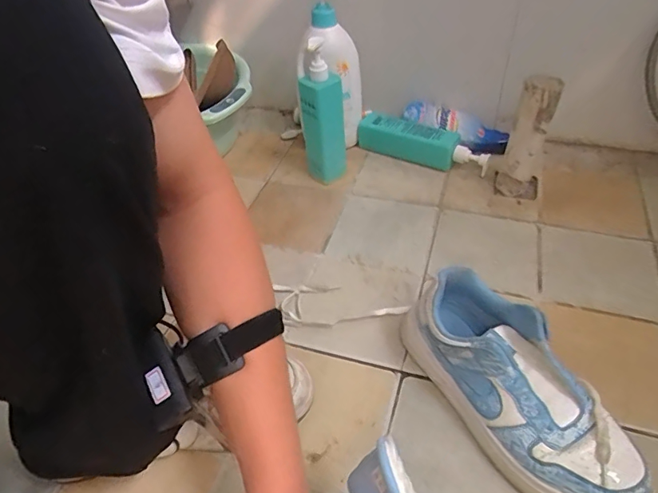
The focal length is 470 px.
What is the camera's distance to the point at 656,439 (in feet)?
1.610

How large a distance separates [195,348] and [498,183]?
0.612m

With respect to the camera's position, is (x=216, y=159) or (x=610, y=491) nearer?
(x=216, y=159)

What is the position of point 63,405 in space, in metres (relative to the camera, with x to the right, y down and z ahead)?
(-0.200, 0.120, 0.352)

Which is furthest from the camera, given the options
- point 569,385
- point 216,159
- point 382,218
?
point 382,218

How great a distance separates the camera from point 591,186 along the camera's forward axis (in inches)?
30.87

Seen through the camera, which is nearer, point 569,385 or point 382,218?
point 569,385

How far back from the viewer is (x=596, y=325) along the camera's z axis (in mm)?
593

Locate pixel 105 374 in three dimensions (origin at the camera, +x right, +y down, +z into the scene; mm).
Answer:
(-171, 98, 359)

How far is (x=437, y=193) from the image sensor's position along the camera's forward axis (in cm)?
77.8

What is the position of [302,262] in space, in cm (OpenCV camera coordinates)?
(-4.0, 2.4, 69.6)

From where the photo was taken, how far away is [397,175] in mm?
829

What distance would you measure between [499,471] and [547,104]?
19.96 inches

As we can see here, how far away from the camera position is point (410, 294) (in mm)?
630

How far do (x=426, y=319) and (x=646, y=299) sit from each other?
1.081 feet

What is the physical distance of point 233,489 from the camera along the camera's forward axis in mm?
470

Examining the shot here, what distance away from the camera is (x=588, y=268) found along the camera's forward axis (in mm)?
651

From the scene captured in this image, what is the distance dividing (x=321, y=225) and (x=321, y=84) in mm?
217

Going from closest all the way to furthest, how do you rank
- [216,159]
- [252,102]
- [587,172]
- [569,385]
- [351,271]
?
[216,159] → [569,385] → [351,271] → [587,172] → [252,102]

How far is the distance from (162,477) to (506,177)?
0.649 m

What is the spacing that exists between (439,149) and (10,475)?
73.7 centimetres

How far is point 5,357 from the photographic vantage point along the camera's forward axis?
0.335m

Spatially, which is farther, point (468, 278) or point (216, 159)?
point (468, 278)
